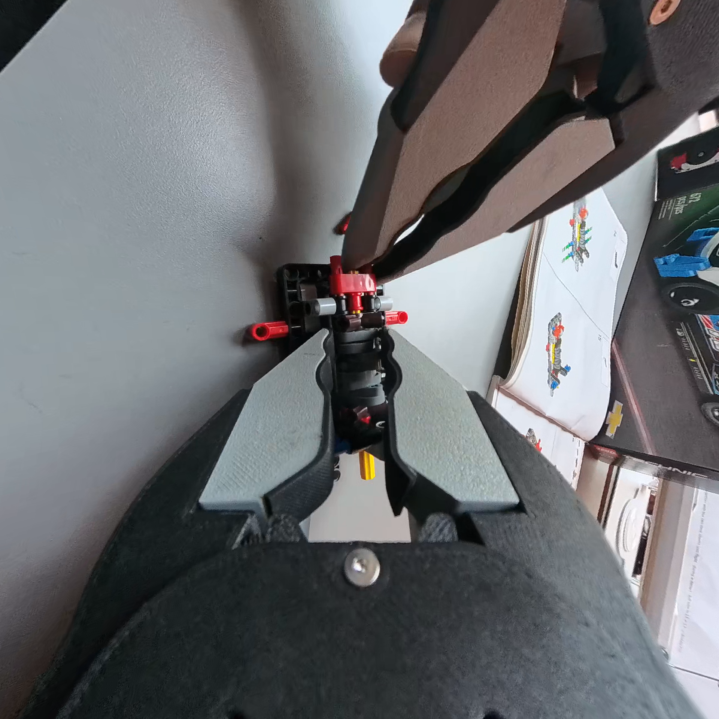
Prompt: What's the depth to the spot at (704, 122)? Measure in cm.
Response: 57 cm

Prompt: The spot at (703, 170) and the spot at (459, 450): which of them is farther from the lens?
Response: The spot at (703, 170)

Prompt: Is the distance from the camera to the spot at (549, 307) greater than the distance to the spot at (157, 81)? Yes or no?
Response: Yes

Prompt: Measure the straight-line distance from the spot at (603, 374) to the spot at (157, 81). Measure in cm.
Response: 43 cm

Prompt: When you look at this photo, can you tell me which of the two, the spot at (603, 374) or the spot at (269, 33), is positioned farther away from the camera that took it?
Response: The spot at (603, 374)

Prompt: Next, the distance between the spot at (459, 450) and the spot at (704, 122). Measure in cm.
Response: 92 cm

